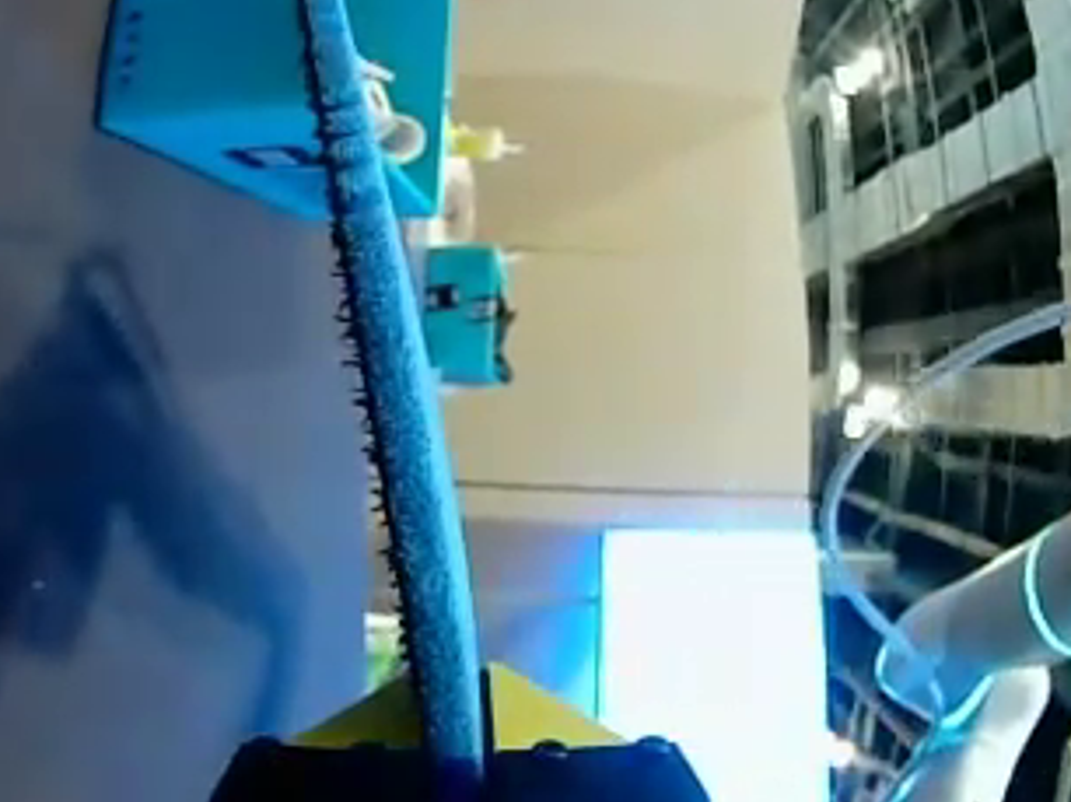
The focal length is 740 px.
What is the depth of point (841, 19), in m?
5.91
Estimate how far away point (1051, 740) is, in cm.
325.8
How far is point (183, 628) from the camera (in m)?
0.49
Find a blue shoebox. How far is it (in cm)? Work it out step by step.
Location: (467, 313)
Edge pixels: (467, 246), (467, 383)
Size in pixels = 383 − 246 = 137 px
True size ≈ 32.9 cm
Distance = focal length × true size / size in pixels = 740 × 32.9 / 137 = 177.7 cm
